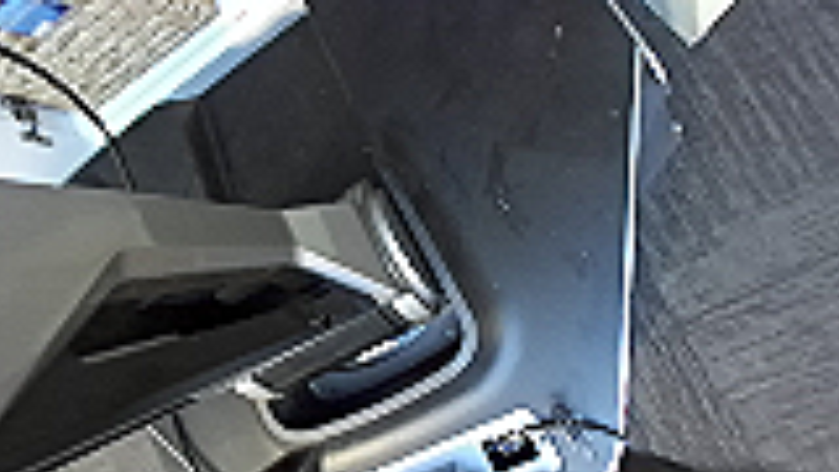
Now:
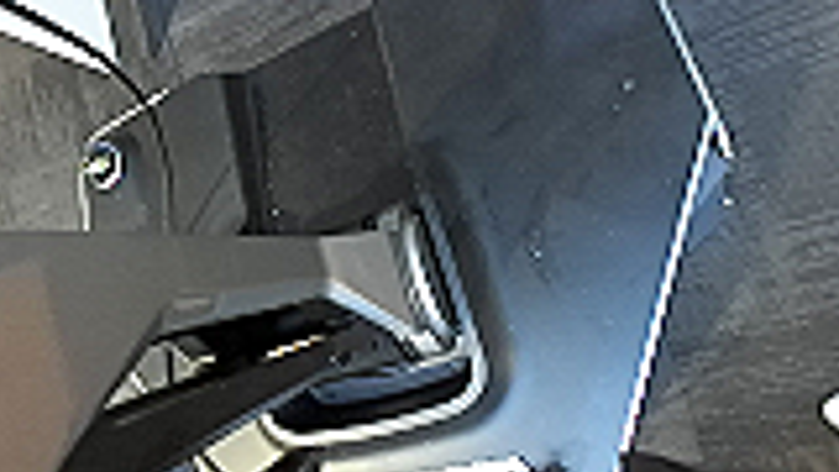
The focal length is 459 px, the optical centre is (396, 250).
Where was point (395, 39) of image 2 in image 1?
[334, 35]
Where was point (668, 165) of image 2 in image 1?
[609, 97]
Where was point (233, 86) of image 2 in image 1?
[189, 111]
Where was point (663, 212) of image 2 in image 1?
[614, 141]
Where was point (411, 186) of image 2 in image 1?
[371, 166]
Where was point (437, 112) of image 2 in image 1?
[385, 94]
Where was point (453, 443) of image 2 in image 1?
[457, 407]
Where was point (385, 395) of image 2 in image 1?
[381, 383]
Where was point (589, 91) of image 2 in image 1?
[523, 44]
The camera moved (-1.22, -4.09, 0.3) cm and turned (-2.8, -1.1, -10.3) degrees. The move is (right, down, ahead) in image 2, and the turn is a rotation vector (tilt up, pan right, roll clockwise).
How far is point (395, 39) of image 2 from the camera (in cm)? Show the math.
In image 1: (334, 35)
Lens distortion: small
With the camera's turn undone = (334, 35) rotated by (2.8, 1.1, 10.3) degrees = (384, 0)
Shift in y = 0 - 39 = -39 px
Pixels from centre = 0 - 250 = -250 px
Depth = (focal length · move down - pixels from centre · move ahead) / shift = (459 · (-4.09) - (-250) · 0.3) / (-39) = (-1877.31 - (-75)) / (-39) = -1802.31 / (-39) = 46.2 cm
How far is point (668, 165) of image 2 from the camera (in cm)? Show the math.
In image 1: (609, 97)
Lens distortion: small
With the camera's turn undone = (609, 97) rotated by (2.8, 1.1, 10.3) degrees = (650, 113)
Shift in y = 113 - 165 = -52 px
Pixels from centre = 113 - 250 = -137 px
Depth = (focal length · move down - pixels from centre · move ahead) / shift = (459 · (-4.09) - (-137) · 0.3) / (-52) = (-1877.31 - (-41.1)) / (-52) = -1836.21 / (-52) = 35.3 cm
